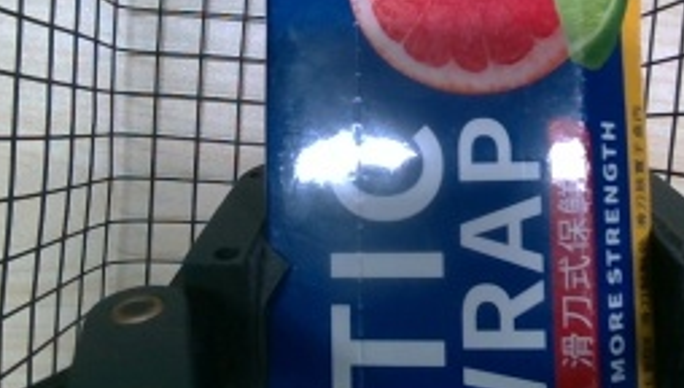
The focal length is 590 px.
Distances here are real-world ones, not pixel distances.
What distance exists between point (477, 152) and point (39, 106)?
0.538ft

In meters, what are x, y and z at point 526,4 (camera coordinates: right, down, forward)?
(0.020, -0.021, 0.062)

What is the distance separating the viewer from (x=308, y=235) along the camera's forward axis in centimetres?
6.6

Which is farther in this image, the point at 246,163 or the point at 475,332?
the point at 246,163

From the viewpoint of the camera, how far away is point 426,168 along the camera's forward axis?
0.06 meters

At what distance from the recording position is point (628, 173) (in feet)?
0.20

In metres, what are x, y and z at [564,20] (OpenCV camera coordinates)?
(0.025, -0.019, 0.062)

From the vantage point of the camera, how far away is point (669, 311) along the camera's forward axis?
6.5cm

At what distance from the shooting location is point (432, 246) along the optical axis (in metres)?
0.06

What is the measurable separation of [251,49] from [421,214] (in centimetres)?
13.4

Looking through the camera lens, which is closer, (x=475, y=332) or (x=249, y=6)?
(x=475, y=332)

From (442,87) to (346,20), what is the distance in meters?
0.01

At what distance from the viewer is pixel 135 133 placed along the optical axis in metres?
0.18

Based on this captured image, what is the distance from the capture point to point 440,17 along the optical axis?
0.06m

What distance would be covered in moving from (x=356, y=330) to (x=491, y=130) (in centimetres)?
2.6

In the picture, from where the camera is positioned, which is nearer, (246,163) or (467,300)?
(467,300)

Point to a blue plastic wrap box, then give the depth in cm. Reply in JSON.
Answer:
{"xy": [451, 246], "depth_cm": 6.4}

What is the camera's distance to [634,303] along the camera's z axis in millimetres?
63
